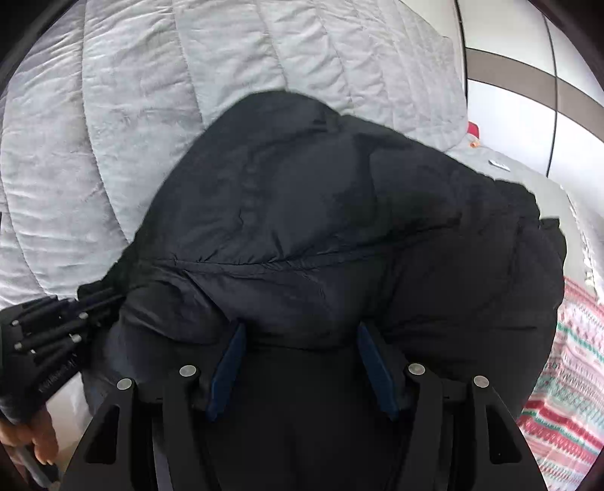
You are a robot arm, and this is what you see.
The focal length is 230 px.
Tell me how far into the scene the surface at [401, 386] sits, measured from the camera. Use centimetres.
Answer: 6.6 cm.
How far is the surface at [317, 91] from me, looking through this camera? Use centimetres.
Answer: 32.2 cm.
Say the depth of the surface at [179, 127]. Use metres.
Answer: 0.224 m.
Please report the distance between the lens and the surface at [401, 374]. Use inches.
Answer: 2.8 in.
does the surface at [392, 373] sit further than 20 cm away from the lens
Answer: Nope.
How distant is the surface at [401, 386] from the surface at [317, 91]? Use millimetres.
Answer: 423 mm.
